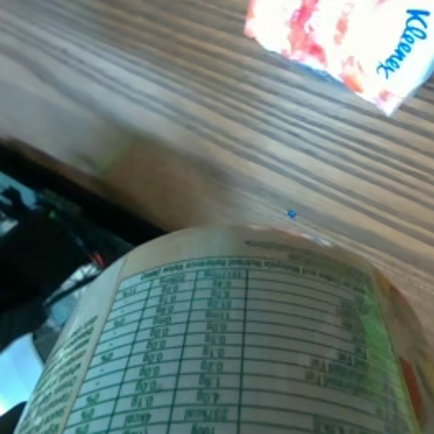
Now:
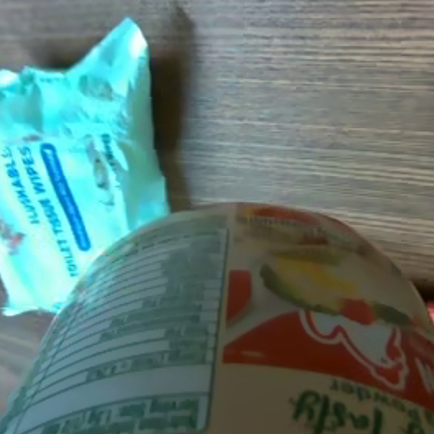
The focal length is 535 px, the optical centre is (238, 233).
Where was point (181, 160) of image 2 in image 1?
out of view
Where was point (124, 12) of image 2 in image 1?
out of view
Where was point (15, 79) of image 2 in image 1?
out of view
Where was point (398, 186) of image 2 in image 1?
out of view
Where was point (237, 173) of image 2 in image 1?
out of view
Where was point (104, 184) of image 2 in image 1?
out of view
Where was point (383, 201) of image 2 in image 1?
out of view
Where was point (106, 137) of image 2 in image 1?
out of view
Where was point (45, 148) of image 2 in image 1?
out of view
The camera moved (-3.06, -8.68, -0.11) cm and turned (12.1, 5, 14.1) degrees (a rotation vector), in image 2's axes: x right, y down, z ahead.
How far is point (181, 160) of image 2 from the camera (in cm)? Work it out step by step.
Match in image 1: out of view, so can't triangulate
Estimated depth ≈ 20.4 cm
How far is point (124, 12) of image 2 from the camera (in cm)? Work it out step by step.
Match in image 1: out of view, so can't triangulate
Estimated depth ≈ 17.4 cm
